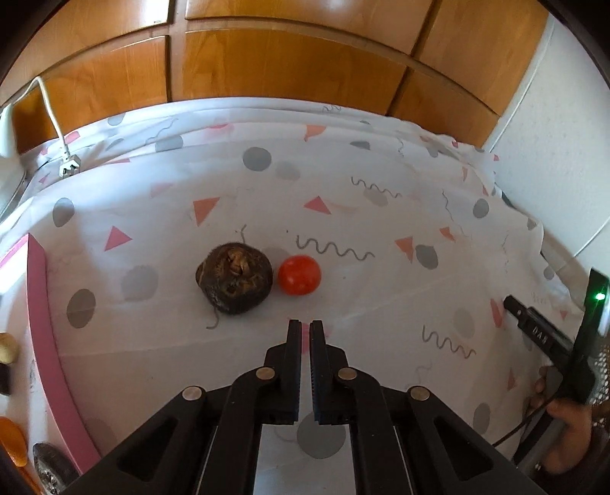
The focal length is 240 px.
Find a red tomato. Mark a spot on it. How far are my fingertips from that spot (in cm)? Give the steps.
Where the fingertips would meet: pixel (302, 326), depth ≈ 13.1 cm
Red tomato: pixel (299, 280), depth ≈ 14.8 cm
Ahead = object depth - fingertip depth = 14.8 - 13.1 = 1.7 cm
Right of the fingertips ≈ -0.2 cm
Down from the fingertips ≈ -2.5 cm
Total distance = √(ahead² + right² + down²) = √(1.7² + (-0.2)² + (-2.5)²) = 3.0 cm
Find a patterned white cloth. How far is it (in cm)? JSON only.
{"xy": [381, 266], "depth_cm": 19.3}
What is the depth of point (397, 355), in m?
0.151
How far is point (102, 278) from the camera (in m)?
0.127
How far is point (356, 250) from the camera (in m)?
0.198
